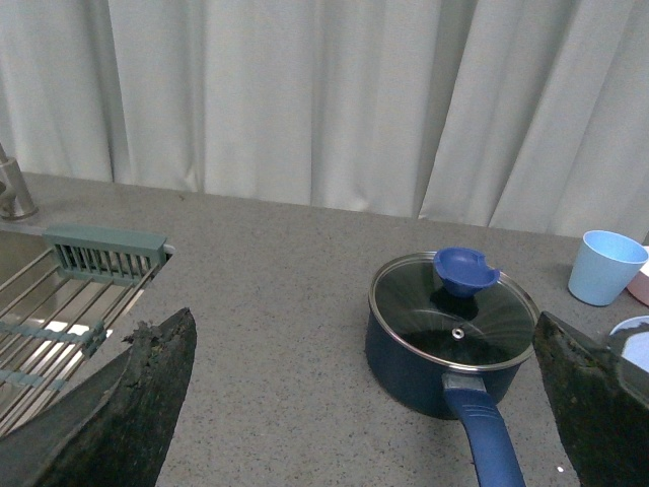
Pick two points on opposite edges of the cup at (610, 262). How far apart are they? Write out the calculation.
Physical span: about 10.4 cm
Endpoints: (596, 305), (620, 234)
Apparent span = sqrt((620 - 596)^2 + (305 - 234)^2) = 75 px
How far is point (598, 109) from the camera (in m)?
0.595
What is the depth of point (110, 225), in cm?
66.2
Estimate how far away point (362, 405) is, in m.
0.399
